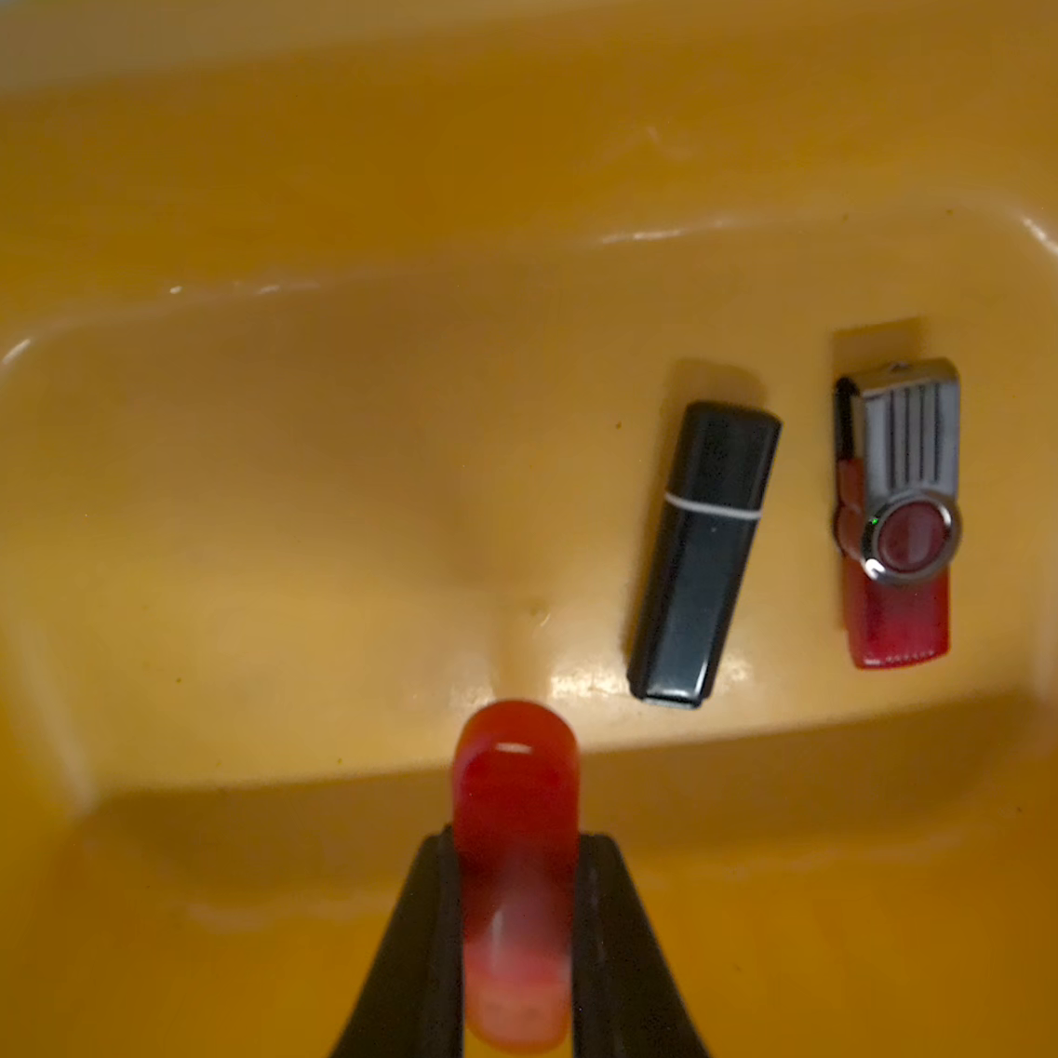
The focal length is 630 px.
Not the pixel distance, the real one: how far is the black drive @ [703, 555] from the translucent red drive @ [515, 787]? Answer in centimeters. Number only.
5.5

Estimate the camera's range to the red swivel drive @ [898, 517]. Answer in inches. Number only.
4.4

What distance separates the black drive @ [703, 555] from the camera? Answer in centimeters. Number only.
11.5

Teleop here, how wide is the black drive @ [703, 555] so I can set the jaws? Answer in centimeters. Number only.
1.7

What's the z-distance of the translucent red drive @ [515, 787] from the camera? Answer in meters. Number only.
0.079

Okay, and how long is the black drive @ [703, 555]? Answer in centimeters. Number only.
5.7

